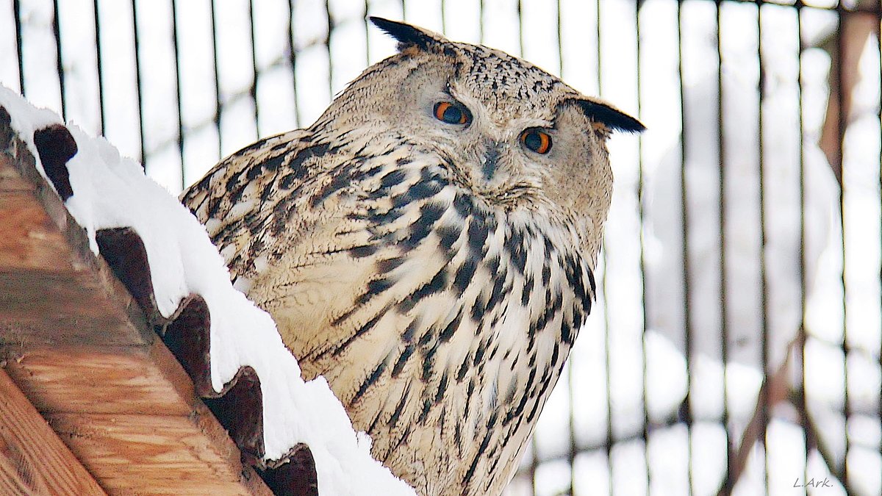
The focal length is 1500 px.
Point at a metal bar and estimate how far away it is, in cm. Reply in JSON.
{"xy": [841, 228], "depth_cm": 140.3}
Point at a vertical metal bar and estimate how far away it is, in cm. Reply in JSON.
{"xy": [801, 332], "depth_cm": 151.2}
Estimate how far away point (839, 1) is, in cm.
142.8
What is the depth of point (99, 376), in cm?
59.6
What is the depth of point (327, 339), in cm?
84.4
